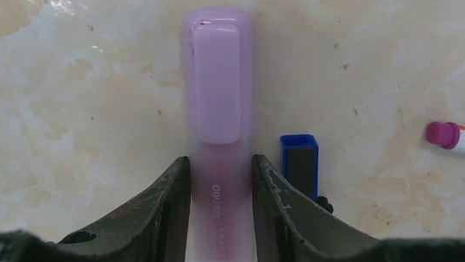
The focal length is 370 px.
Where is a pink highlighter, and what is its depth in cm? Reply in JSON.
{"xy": [218, 28], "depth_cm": 11.7}
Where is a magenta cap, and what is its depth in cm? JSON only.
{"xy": [442, 131], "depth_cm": 13.8}
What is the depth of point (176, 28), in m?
0.13
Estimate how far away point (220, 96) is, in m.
0.12
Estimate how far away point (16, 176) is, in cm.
15.4
